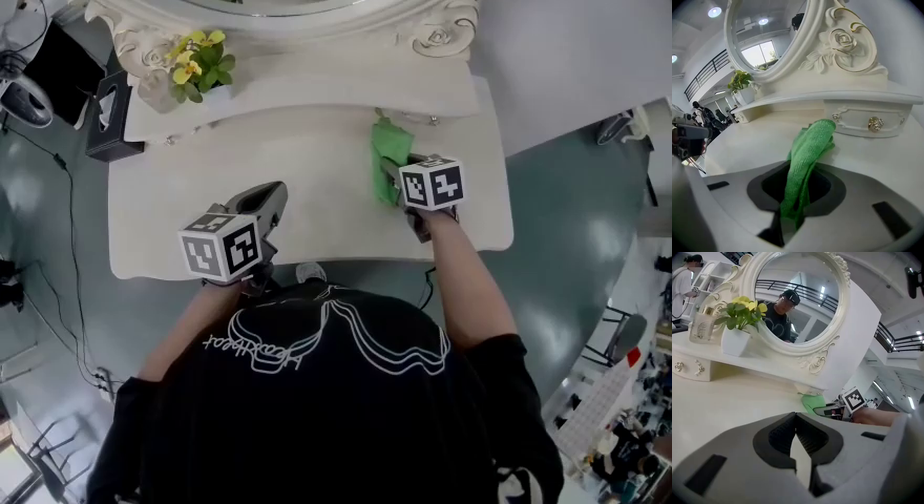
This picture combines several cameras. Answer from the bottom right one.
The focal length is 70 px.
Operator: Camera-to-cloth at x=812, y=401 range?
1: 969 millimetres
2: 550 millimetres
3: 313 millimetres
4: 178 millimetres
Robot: 3
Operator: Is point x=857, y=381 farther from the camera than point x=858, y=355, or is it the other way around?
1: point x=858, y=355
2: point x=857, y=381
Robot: 2
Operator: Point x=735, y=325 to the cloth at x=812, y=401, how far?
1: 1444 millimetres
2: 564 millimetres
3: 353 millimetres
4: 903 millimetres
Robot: 3
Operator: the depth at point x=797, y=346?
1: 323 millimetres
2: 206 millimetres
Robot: 1
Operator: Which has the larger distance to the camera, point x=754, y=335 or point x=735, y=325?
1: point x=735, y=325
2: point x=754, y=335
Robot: 2
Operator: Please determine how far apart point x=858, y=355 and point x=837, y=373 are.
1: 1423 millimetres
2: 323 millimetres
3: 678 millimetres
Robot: 2
